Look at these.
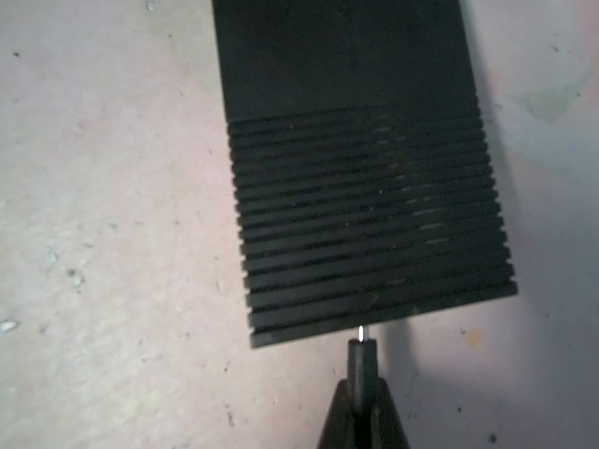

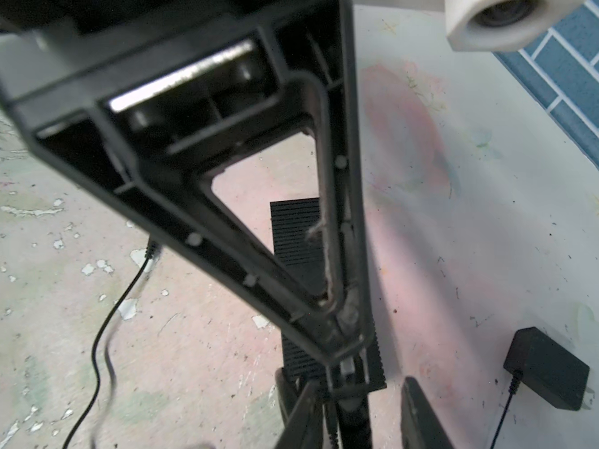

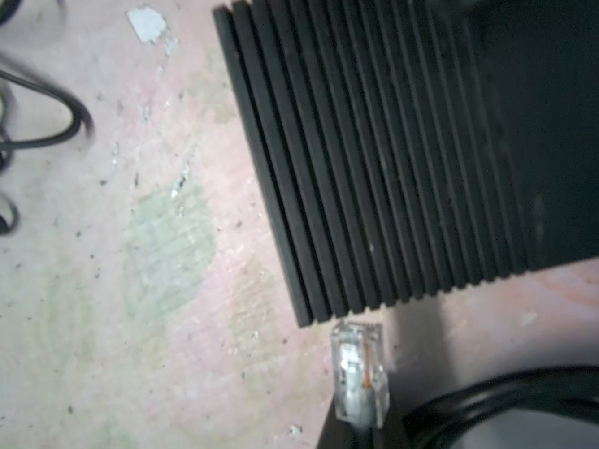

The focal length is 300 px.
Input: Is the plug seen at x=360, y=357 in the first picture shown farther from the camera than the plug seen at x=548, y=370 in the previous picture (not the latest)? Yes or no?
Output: No.
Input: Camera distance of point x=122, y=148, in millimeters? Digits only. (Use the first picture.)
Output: 108
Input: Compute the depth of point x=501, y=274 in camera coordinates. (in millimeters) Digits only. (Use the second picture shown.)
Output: 254
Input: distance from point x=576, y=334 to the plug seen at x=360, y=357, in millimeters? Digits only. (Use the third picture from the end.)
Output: 88
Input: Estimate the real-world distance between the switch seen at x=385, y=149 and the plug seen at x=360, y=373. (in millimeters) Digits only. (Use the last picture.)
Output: 50
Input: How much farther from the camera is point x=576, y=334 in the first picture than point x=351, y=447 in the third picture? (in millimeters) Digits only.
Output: 27
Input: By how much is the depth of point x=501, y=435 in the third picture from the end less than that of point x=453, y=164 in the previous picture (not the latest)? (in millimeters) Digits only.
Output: 208
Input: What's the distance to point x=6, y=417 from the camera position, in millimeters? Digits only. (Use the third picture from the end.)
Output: 104
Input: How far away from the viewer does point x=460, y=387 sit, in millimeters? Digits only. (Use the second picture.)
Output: 220
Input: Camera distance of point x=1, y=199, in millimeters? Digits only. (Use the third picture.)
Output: 127
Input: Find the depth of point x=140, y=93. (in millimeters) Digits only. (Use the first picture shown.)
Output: 109
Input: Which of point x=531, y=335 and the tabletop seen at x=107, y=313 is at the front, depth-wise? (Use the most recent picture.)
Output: point x=531, y=335
